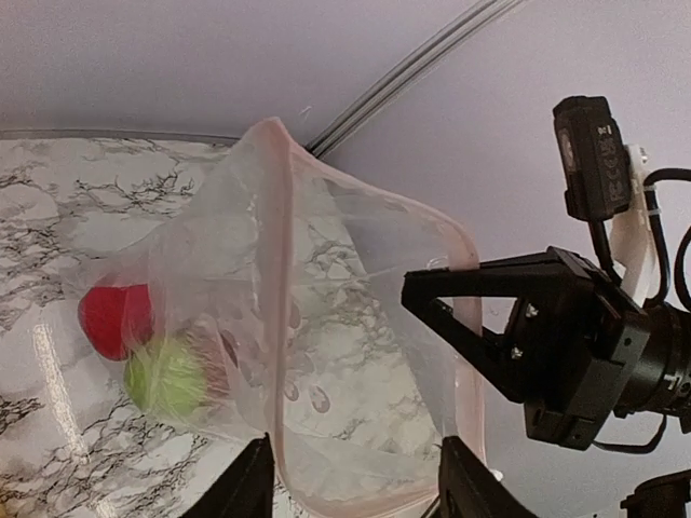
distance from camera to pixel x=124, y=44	31.7 cm.
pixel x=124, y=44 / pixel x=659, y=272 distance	51.9 cm.
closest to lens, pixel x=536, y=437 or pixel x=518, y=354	Pixel x=536, y=437.
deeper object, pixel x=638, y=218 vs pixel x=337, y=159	Pixel x=337, y=159.
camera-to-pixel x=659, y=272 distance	11.9 cm.
